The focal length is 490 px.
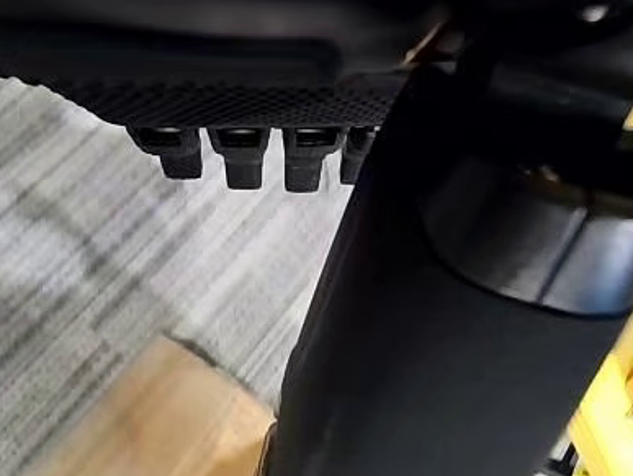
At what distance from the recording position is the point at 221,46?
54mm

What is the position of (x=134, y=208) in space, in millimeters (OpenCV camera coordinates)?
(-203, -32, 543)

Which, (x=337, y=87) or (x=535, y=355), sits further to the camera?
(x=337, y=87)

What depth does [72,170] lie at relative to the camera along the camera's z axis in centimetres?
50.4

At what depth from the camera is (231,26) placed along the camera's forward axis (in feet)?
0.170

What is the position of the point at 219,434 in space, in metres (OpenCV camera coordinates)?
(-0.072, 0.147, 0.372)

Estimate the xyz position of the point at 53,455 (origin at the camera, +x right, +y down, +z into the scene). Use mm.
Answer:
(-265, 220, 490)

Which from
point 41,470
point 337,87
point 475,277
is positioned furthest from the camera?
point 41,470

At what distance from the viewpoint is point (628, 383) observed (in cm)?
70.1

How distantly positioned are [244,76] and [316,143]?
0.243 feet

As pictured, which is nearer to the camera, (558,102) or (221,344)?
(558,102)

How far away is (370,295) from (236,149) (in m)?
0.087

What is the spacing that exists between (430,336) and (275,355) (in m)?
0.627

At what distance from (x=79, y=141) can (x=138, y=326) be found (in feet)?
0.700

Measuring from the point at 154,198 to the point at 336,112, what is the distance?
1.662 ft

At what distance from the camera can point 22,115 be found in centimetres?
47.3

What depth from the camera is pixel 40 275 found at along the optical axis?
0.496 meters

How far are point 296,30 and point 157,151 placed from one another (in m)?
0.090

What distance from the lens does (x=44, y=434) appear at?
0.511m

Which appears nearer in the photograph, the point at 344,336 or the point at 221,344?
the point at 344,336

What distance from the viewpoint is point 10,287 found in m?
0.482

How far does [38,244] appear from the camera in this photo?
493 mm

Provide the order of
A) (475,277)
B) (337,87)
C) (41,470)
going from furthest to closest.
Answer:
(41,470) → (337,87) → (475,277)
